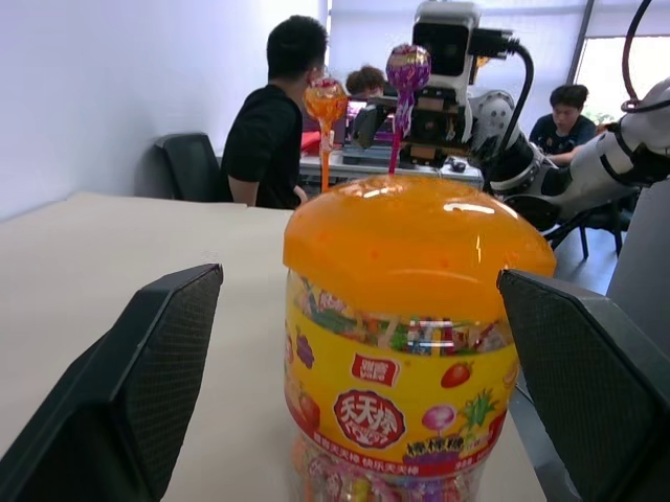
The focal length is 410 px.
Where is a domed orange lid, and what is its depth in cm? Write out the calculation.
Pixel: (375, 255)
Edges: (284, 235), (553, 257)
Size in pixels = sqrt((553 - 284)^2 + (257 - 235)^2) = 270 px
Real size: about 12.1 cm
Distance from the camera = focal length * real size / size in pixels = 410 * 12.1 / 270 = 18.4 cm
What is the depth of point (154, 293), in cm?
7.4
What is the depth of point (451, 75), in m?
0.343
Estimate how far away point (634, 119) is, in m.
0.377
